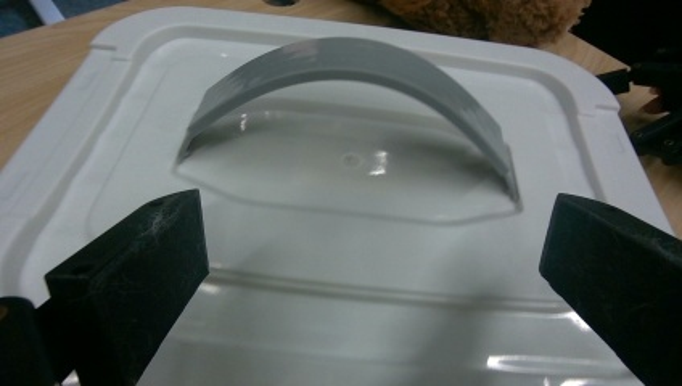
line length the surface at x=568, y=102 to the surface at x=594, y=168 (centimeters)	4
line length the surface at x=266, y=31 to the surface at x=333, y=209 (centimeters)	10
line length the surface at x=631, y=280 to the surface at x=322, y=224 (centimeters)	9
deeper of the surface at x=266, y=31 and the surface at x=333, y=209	surface at x=266, y=31
